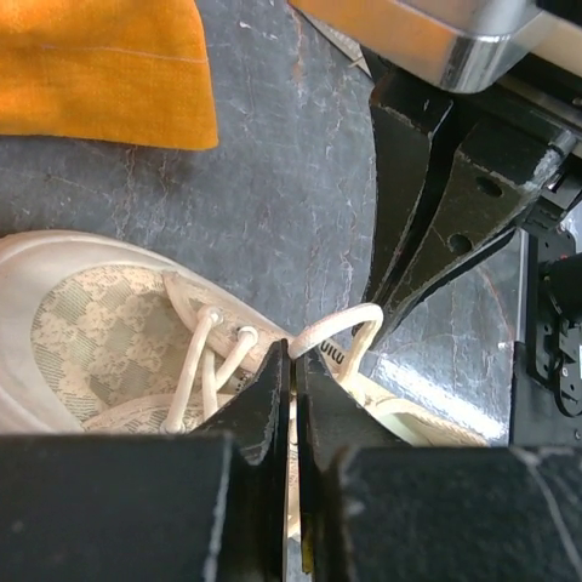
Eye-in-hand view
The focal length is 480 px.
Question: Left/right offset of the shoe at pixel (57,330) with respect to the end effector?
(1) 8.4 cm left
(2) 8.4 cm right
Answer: 1

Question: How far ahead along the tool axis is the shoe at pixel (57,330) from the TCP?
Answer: 1.5 cm.

